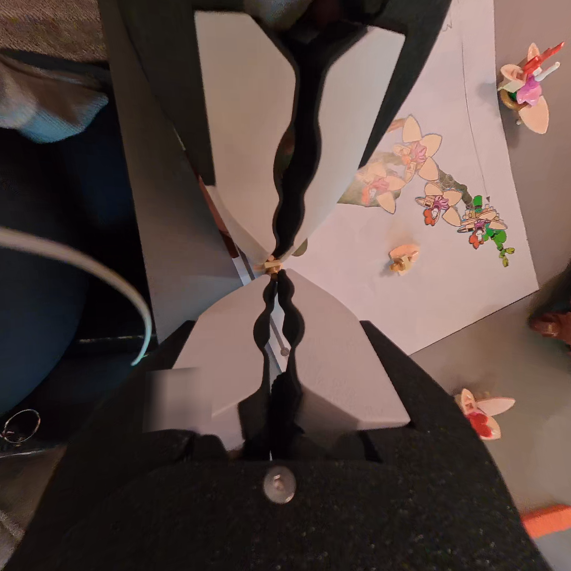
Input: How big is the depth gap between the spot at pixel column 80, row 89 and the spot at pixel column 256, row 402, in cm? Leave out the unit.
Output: 14.0
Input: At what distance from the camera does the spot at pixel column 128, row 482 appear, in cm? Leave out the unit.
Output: 5.0
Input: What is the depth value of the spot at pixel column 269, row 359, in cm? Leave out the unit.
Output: 14.8
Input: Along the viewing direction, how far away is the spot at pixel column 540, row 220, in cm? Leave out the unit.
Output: 17.8
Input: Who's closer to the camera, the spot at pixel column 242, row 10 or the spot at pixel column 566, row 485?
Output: spot at pixel column 242, row 10
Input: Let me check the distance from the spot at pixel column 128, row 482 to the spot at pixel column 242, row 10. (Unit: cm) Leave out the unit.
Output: 10.4
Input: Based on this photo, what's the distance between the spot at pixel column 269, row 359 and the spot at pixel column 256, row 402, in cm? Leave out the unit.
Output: 8.0
